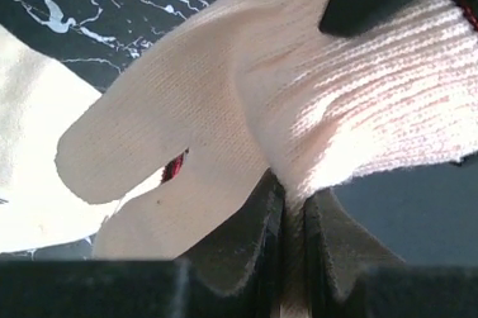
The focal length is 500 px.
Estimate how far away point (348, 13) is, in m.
0.126
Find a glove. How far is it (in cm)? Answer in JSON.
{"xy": [249, 89], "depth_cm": 13.5}
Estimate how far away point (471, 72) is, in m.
0.133
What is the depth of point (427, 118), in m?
0.134
